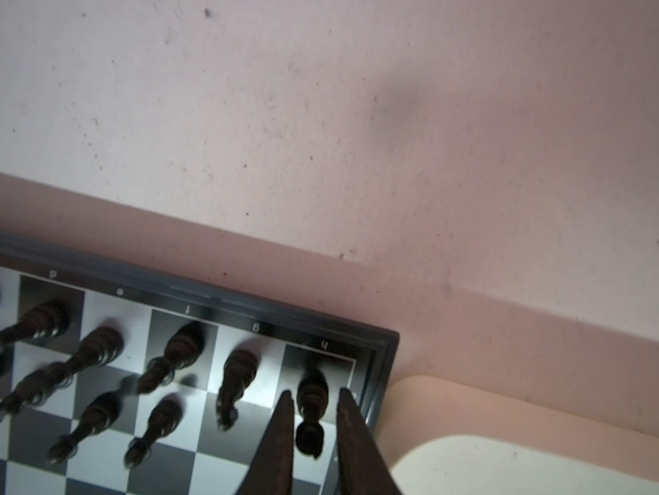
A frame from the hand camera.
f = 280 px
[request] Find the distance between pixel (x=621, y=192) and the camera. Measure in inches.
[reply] The range from the camera to pixel (x=621, y=192) is 4.8 in.
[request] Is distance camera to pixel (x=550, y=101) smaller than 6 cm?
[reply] no
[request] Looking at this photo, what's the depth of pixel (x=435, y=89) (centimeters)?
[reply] Pixel (x=435, y=89) is at a depth of 11.4 cm.
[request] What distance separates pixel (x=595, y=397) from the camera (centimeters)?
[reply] The estimated depth of pixel (x=595, y=397) from the camera is 13.5 cm.
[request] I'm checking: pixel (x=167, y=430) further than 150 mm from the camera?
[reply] no
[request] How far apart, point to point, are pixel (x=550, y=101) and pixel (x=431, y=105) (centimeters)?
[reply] The distance from pixel (x=550, y=101) to pixel (x=431, y=105) is 4.6 cm.
